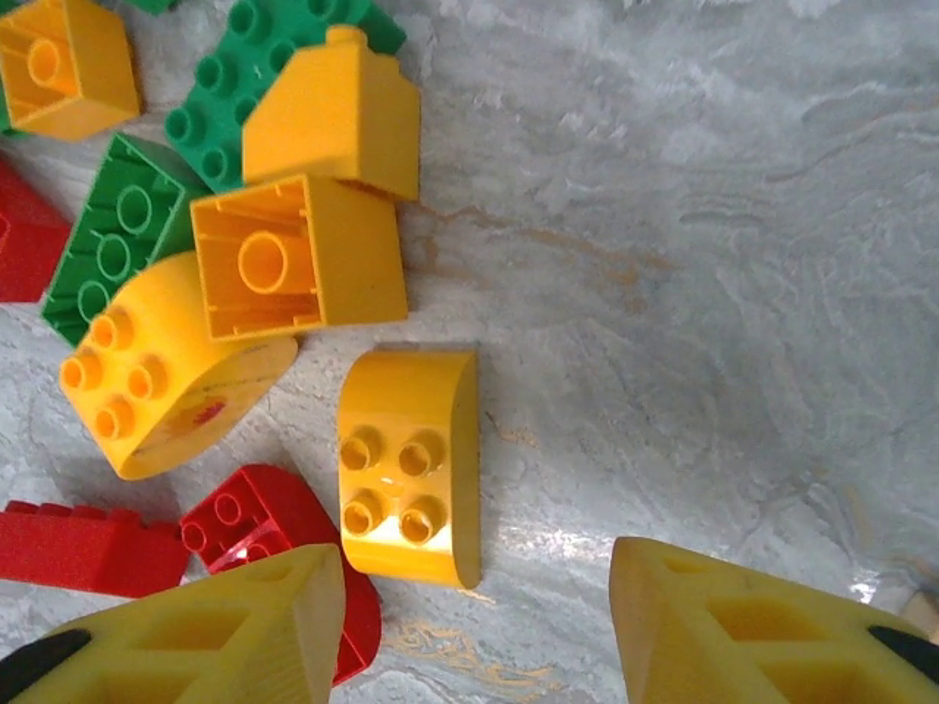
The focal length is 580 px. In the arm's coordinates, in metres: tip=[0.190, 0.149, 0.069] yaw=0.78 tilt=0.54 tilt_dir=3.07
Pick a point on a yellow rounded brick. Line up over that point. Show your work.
Yellow rounded brick: pixel (408, 468)
Spot straight below the gripper: (558, 481)
Offset right in the picture ~ -0.028 m
Offset up in the picture ~ 0.007 m
Picture right, in the arm's axes = (cos(yaw), sin(yaw)) = (cos(0.78), sin(0.78)) = (0.711, 0.703)
Picture up, in the arm's axes = (-sin(yaw), cos(yaw)) = (-0.703, 0.711)
Move = offset right * picture right + offset up * picture up = -0.028 * (0.711, 0.703) + 0.007 * (-0.703, 0.711) = (-0.025, -0.015) m
Target = tip + move = (0.190, 0.149) + (-0.025, -0.015) = (0.165, 0.134) m
Distance to move = sqrt((-0.025)**2 + (-0.015)**2) = 0.029 m
Lined up before the move (within 0.02 m)? 0.029 >= 0.02, so no
